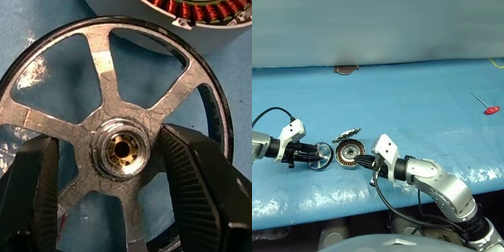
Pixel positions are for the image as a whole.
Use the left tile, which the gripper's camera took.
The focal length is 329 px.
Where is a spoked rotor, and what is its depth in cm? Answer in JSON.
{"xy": [108, 142], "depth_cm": 10.1}
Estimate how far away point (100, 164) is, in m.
0.102
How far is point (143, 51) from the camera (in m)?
0.150
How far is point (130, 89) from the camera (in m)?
0.139
